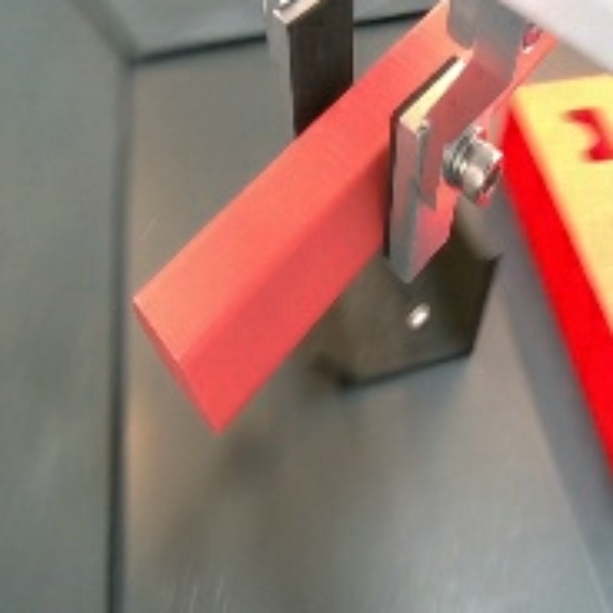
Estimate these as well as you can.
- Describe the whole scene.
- A red bar with flat sides is held at an angle between metal gripper jaws, one of which has a shiny bolt on its side. Below it is a smooth grey surface with a dark, angular piece that has a small bright spot on it. At the right edge is part of a bright red object with a yellow-orange top and a red mark.
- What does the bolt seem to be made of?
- Shiny, silvery metal.
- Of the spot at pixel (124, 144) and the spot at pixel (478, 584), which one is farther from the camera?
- The farther one is the spot at pixel (124, 144).
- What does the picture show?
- A gripper with metal jaws holds a red bar above a grey surface, beside a red and yellow-orange object.
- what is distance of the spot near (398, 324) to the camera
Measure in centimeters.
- I'd say 33.4cm.
